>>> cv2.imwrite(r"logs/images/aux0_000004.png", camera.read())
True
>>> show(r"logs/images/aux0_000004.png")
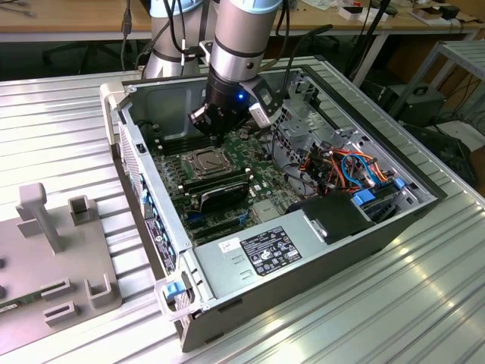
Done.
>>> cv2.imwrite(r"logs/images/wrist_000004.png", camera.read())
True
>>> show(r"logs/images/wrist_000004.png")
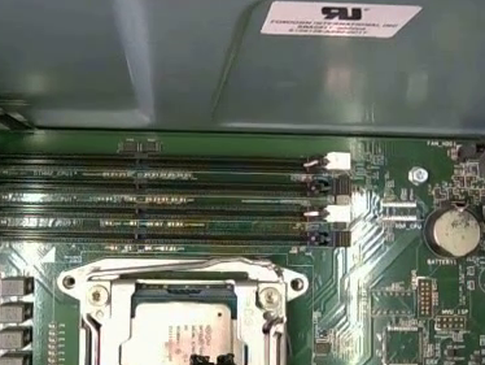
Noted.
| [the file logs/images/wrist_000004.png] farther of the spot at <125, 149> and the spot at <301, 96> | The spot at <125, 149> |
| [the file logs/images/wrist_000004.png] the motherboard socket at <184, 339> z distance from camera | 20.3 cm |
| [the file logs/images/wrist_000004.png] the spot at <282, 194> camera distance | 22.0 cm |
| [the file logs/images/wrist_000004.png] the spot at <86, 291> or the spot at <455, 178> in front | The spot at <86, 291> |
